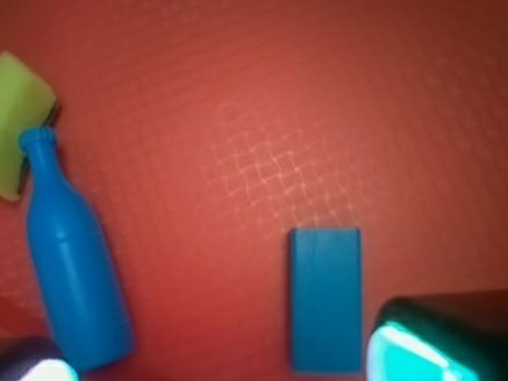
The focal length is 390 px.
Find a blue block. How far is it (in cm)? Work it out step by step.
Location: (324, 300)
Edges: (326, 228), (326, 374)
Apparent span = 374 - 228 = 146 px
Real span ≈ 6.4 cm
Distance from the camera = focal length * real span / apparent span = 390 * 6.4 / 146 = 17.1 cm
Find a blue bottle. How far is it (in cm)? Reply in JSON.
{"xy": [72, 258], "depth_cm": 16.4}
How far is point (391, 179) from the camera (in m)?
0.18
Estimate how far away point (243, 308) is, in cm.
18.2
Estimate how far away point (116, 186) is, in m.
0.19
